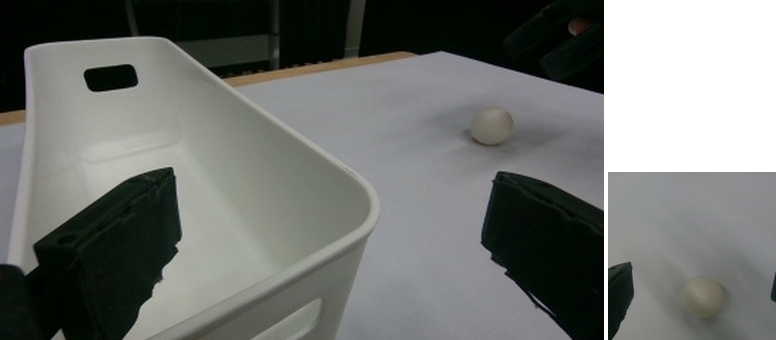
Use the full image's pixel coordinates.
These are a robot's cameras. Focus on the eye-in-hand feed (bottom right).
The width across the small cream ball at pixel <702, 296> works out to 3.8 cm.
